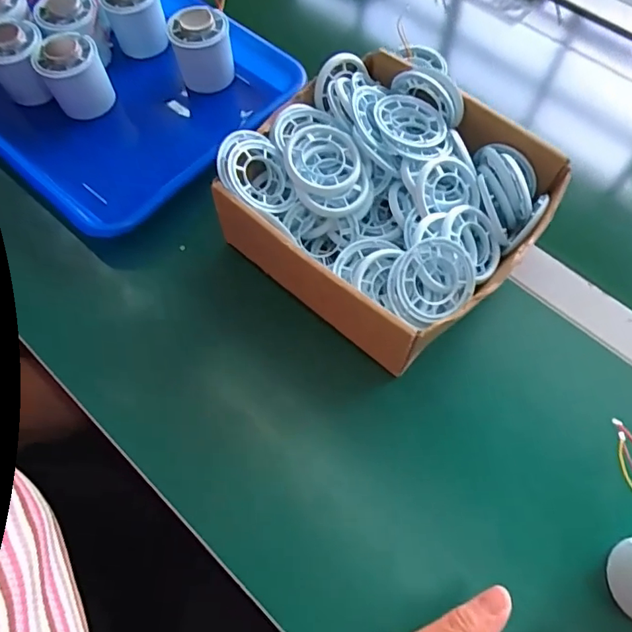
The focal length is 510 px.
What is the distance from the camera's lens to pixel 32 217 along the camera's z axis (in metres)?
0.427

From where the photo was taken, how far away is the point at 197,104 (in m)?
0.509

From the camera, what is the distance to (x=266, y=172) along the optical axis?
40.3 cm

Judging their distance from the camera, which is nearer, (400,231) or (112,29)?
(400,231)

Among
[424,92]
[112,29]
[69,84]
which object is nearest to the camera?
[424,92]

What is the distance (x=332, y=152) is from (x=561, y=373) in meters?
0.242

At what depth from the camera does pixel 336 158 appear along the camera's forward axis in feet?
1.257

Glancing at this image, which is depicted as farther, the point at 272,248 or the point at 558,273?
the point at 558,273

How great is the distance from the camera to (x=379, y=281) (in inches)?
14.58

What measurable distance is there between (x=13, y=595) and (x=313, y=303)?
0.248 metres

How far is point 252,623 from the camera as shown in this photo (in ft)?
1.356

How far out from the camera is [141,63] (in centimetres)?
51.5

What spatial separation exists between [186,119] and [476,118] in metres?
0.290

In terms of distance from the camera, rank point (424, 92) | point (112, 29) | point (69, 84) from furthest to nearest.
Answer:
point (112, 29) > point (69, 84) > point (424, 92)

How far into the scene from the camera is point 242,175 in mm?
367

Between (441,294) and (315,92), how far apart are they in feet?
0.643

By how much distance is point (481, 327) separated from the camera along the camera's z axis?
0.409 metres

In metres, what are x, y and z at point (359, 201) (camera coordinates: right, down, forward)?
(0.032, -0.085, 0.378)

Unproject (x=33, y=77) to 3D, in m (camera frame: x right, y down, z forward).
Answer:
(-0.254, -0.215, 0.460)

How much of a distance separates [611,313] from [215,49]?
39.9 cm

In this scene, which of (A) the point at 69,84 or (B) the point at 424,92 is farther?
(A) the point at 69,84

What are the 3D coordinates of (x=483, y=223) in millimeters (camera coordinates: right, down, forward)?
(124, -69, 378)

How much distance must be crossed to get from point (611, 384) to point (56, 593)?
1.276 feet
